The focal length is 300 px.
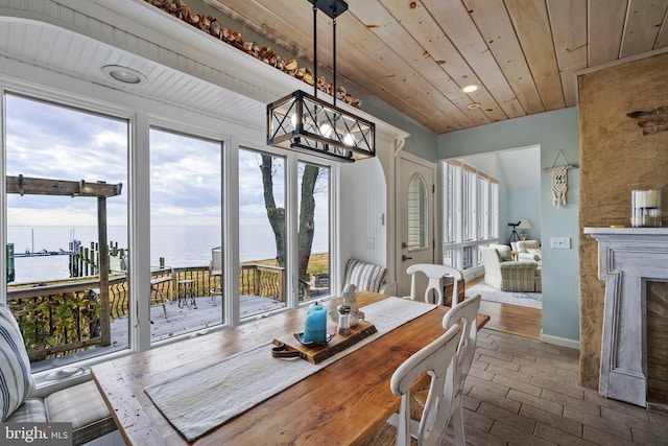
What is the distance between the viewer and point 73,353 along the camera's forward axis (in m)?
1.64

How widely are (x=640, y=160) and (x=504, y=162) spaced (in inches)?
264

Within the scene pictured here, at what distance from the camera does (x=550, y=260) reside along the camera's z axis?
322cm

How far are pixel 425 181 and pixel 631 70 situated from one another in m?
2.04

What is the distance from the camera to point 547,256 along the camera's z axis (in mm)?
3234

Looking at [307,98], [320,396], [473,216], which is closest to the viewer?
[320,396]

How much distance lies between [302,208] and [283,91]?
3.83ft

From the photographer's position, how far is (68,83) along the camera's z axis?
5.01ft

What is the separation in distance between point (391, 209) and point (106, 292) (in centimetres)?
249

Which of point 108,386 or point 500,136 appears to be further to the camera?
point 500,136

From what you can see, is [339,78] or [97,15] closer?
[97,15]

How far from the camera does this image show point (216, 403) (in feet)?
3.27

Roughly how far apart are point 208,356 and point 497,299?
4.91 metres

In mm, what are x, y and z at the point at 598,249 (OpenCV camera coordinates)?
(1968, 194, 2250)

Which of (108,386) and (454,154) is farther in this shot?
(454,154)

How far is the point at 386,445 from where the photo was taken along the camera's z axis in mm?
1149

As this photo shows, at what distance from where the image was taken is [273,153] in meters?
2.59

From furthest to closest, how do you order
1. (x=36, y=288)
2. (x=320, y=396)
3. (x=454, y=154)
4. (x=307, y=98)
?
1. (x=454, y=154)
2. (x=36, y=288)
3. (x=307, y=98)
4. (x=320, y=396)

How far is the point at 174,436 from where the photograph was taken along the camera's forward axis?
85cm

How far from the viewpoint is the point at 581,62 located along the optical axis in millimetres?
2316

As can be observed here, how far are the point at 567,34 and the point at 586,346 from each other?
2.30m

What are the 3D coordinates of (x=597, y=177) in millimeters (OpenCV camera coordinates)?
(2045, -356, 2348)

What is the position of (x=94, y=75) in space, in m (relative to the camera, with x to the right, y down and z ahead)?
(-1.22, -0.75, 1.54)
